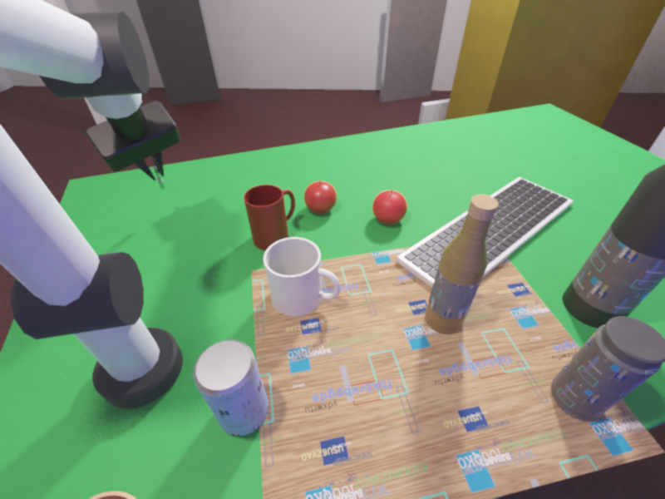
Operator: I'd like to know the distance between the jar @ (608,367) and the mug @ (269,216).
A: 1053 mm
B: 521 mm
C: 257 mm
Robot: B
Operator: From the camera's point of view, which is nearer: the bottle @ (461,269) or the point at (209,385)?
A: the point at (209,385)
B: the bottle @ (461,269)
Robot: A
Operator: What distance is the mug @ (269,216) from the camera at?
A: 1715 mm
B: 1043 mm
C: 386 mm
D: 634 mm
Robot: D
Operator: Would you say the point at (479,192) is behind the jar @ (608,367), depth-wise, from the camera's view?
A: Yes
B: No
Robot: A
